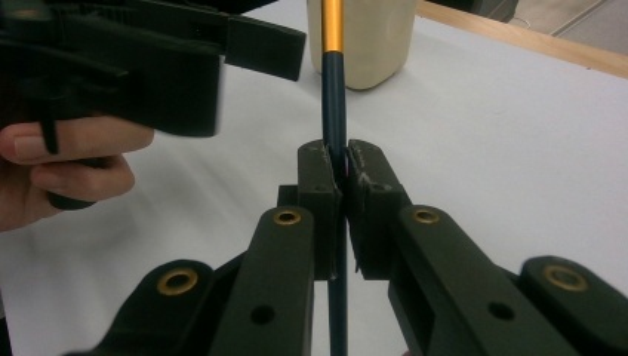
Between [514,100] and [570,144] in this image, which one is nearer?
[570,144]

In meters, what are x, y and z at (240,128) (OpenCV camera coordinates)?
(-0.066, -0.045, 0.292)

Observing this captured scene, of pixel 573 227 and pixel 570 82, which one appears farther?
pixel 570 82

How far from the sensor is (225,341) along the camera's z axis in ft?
0.144

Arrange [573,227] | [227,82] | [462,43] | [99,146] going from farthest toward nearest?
[462,43] → [227,82] → [573,227] → [99,146]

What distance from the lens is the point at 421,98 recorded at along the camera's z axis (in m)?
0.306

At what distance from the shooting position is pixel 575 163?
0.783 ft

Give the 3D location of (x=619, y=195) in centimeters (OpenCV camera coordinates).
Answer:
(20.8, 1.2, 21.7)

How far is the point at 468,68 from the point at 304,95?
17.5 cm

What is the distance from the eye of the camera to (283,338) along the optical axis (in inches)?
1.71

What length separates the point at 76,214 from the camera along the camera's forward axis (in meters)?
0.238

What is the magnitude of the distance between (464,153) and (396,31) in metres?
0.123

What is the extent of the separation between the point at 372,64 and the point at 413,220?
251mm

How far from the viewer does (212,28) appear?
0.153m

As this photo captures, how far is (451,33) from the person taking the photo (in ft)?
1.286

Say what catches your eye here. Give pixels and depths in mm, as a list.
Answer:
- handle (333, 82): 96 mm
- cup (371, 45): 278 mm

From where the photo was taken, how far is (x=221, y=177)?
0.830 feet

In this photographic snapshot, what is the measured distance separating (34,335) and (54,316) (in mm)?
11
